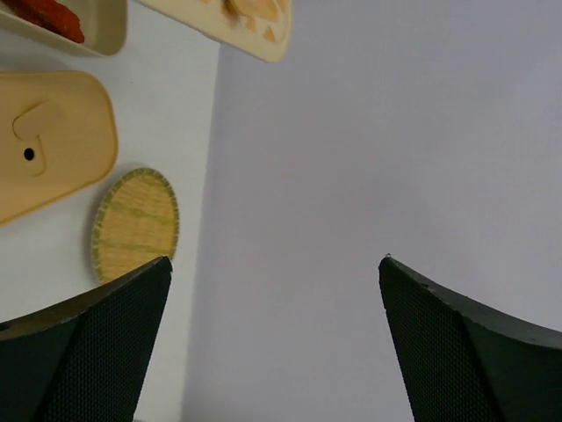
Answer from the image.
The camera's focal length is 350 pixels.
(1) How much more distant than the round woven yellow plate at <136, 225> is point <481, 18>?
Solution: ~90 millimetres.
(2) Out of point <190, 215> and point <108, 15>, which is closer in?
Solution: Point <108, 15>.
(3) Need depth of point <386, 345> from the camera.
Solution: ~595 millimetres.
(4) Compute the norm of the vector from point <386, 345> to the round woven yellow plate at <136, 225>.
Solution: ~455 millimetres.
(5) Report the depth value at point <282, 245>.
Solution: ~640 millimetres.
